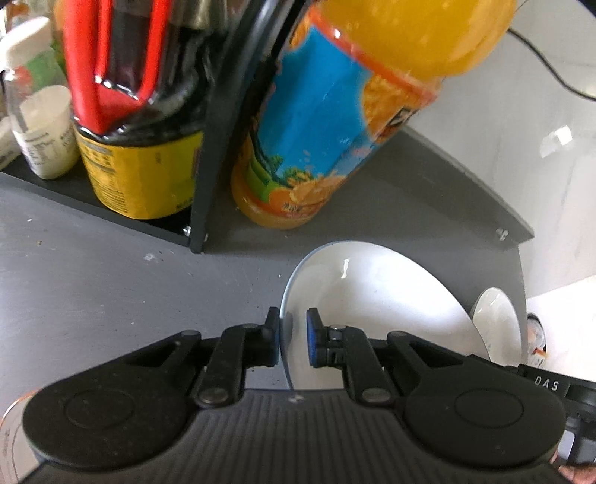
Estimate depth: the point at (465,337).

About 19.3 cm.

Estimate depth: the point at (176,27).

About 7.7 cm.

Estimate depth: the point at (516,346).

About 30.4 cm.

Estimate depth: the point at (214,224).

About 22.2 cm.

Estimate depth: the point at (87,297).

About 16.2 cm.

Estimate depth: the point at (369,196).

About 30.3 cm.

